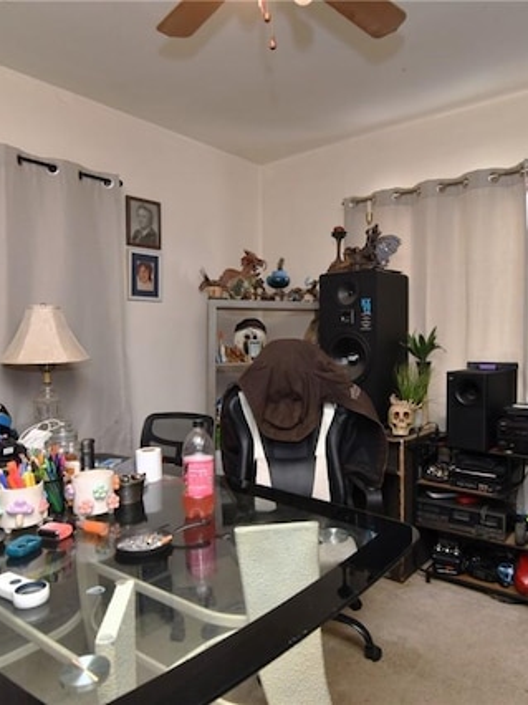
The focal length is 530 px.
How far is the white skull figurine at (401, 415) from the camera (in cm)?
271.7
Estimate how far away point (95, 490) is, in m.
1.434
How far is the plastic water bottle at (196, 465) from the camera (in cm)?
150.1
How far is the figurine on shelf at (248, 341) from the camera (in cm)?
333.0
